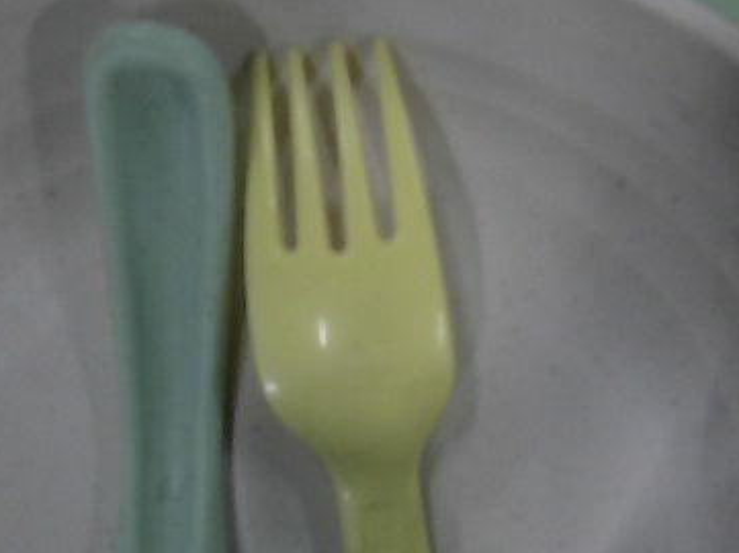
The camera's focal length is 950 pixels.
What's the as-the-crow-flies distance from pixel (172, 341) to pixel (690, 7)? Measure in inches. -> around 3.0 inches
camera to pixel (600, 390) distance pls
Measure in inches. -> around 5.5 inches
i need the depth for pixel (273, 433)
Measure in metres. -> around 0.140 metres
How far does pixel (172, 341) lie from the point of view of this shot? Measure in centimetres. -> around 12.9 centimetres
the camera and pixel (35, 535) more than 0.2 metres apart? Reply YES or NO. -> NO
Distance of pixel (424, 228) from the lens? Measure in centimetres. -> around 11.9 centimetres
